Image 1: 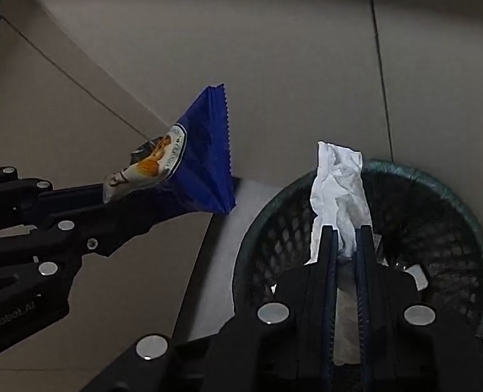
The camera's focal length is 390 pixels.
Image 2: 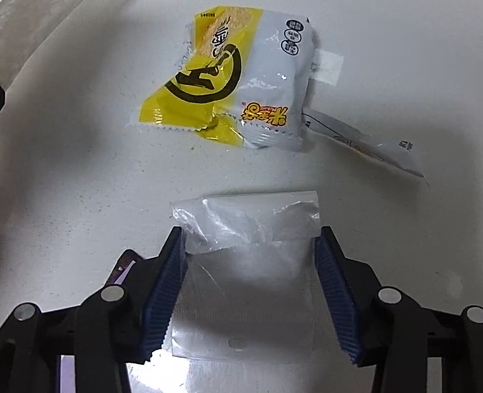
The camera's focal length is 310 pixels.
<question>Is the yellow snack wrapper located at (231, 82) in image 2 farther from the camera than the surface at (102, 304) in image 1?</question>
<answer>No.</answer>
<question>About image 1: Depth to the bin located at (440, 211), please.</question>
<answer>406 millimeters.</answer>
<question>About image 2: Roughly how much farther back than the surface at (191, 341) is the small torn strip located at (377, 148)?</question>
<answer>23 millimeters.</answer>
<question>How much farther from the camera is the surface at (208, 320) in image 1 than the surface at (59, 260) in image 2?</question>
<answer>861 millimeters.</answer>
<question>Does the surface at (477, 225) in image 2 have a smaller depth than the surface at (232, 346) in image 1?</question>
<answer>No.</answer>
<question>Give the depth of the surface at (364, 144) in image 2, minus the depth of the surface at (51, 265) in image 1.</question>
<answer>26 millimeters.</answer>
